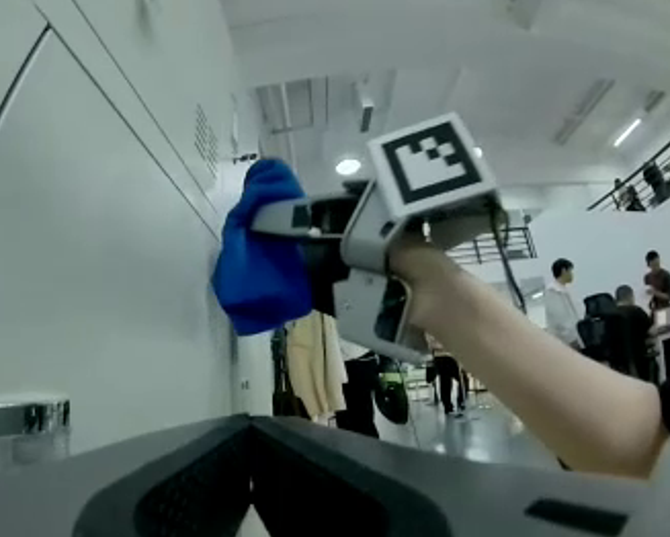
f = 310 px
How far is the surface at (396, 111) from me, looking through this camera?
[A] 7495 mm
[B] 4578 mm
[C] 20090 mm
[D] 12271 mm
[B]
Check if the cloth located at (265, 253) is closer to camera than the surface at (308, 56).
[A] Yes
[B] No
[A]
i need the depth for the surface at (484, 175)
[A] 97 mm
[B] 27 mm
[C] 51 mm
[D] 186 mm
[D]
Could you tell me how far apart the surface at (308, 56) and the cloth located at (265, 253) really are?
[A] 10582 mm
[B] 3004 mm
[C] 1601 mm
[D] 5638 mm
[C]
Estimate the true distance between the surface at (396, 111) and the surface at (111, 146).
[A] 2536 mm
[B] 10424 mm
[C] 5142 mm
[C]
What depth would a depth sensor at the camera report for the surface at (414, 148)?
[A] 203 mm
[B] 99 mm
[A]
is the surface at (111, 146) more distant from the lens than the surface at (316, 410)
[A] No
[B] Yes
[A]
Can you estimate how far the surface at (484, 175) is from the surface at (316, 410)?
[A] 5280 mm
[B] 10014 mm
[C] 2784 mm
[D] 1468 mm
[D]
